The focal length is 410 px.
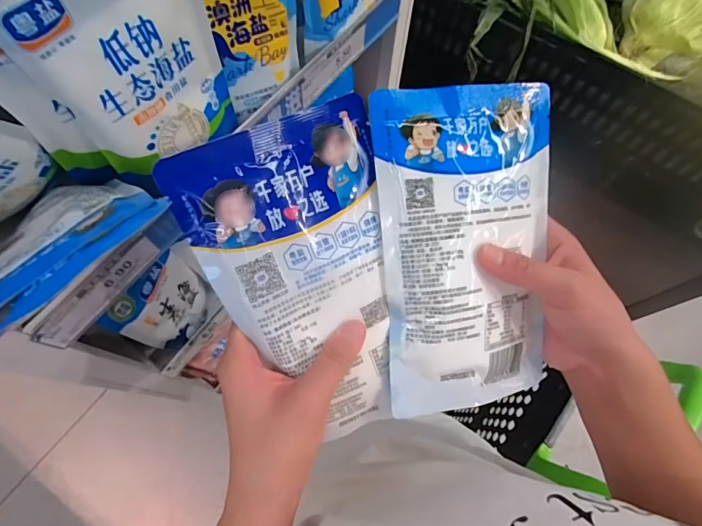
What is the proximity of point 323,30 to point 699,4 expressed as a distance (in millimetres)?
493

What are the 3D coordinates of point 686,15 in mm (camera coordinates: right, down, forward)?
(427, -315, 525)

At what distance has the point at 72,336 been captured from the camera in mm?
316

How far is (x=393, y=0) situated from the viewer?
0.431m

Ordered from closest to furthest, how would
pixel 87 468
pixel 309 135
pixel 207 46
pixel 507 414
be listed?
1. pixel 309 135
2. pixel 207 46
3. pixel 507 414
4. pixel 87 468

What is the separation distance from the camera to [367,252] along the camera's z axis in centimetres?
23.8

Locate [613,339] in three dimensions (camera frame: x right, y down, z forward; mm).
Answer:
(155, 45, 243)

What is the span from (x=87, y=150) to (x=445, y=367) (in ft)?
0.961

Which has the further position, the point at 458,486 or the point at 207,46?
the point at 207,46

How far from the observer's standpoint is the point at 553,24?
0.556 m

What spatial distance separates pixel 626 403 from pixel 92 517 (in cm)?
140.1

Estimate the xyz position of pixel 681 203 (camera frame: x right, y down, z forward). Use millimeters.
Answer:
(502, -91, 628)

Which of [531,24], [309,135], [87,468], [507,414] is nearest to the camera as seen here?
[309,135]

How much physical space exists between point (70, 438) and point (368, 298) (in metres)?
1.386

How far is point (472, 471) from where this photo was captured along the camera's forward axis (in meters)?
0.259

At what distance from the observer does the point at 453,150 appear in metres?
0.233

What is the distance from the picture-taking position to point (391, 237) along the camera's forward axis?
23.6 centimetres

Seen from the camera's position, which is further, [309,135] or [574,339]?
[574,339]

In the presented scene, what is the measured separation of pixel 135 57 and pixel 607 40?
0.610m

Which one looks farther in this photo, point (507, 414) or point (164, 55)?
point (507, 414)

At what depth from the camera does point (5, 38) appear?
205 mm

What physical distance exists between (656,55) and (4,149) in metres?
0.734

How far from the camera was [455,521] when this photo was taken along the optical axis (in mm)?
215
